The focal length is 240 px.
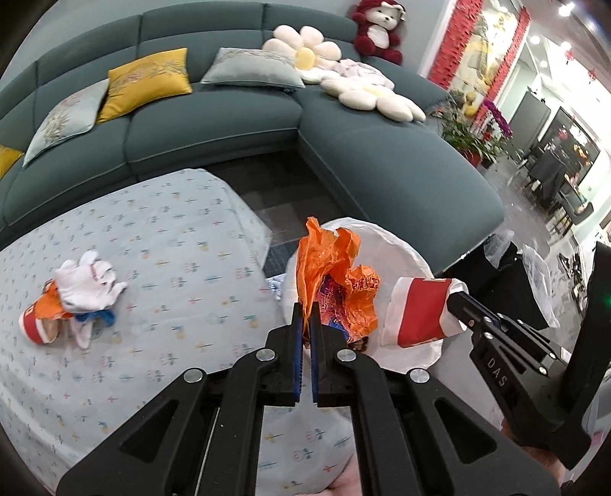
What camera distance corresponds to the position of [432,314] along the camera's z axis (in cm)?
19.2

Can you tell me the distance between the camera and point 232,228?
363 millimetres

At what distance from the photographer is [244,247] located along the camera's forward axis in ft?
1.139

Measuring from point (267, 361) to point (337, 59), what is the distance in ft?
5.396

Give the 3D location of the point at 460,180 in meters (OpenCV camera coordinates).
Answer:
(0.585, -0.258, 0.727)

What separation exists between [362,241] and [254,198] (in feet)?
2.478

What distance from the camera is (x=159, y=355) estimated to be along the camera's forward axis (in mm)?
230

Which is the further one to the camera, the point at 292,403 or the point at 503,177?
the point at 503,177

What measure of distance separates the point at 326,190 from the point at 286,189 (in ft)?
0.663

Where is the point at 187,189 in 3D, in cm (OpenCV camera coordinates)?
(-22.6, -11.3, 39.8)

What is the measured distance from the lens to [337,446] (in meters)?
0.207

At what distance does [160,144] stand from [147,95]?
0.285 meters

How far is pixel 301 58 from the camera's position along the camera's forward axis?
1.039m

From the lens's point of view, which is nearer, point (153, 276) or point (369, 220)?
point (153, 276)

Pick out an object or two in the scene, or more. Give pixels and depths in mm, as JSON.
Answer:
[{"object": "crumpled orange plastic bag", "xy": [340, 279], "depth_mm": 167}, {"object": "red-and-white paper cup", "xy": [420, 313], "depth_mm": 204}]

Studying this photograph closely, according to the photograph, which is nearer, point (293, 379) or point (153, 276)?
point (293, 379)

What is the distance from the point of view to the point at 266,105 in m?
0.793

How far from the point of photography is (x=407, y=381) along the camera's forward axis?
0.207 ft
